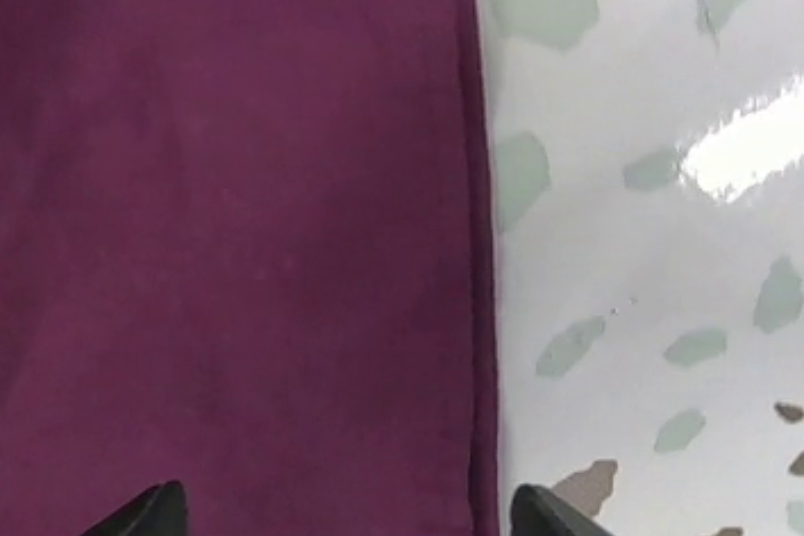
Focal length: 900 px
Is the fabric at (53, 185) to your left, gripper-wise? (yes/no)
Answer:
Yes
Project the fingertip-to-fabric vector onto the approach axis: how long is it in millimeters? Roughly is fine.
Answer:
Roughly 60 mm
